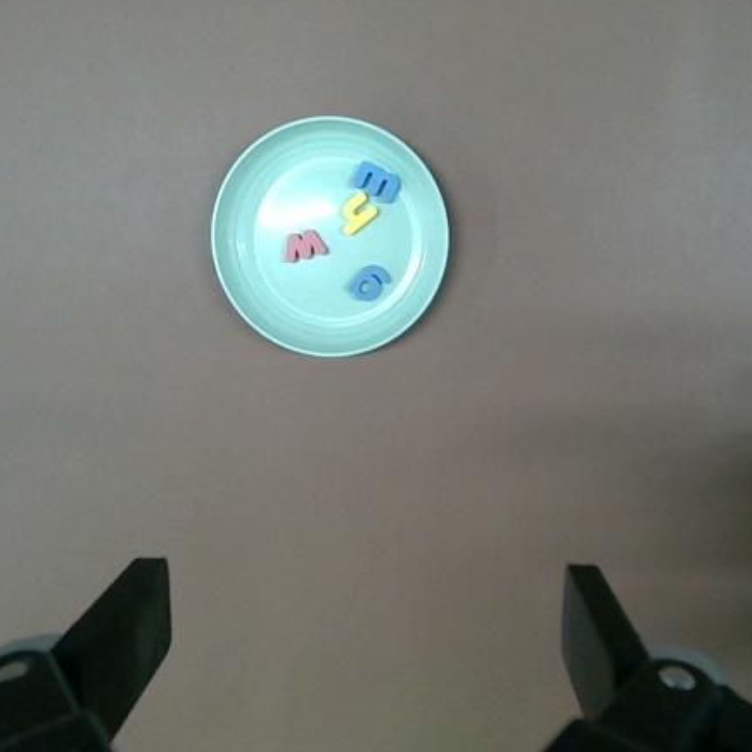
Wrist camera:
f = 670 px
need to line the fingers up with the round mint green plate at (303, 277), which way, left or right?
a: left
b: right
a
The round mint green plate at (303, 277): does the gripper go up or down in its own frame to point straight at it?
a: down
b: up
b
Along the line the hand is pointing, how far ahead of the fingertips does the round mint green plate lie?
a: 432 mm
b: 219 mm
a
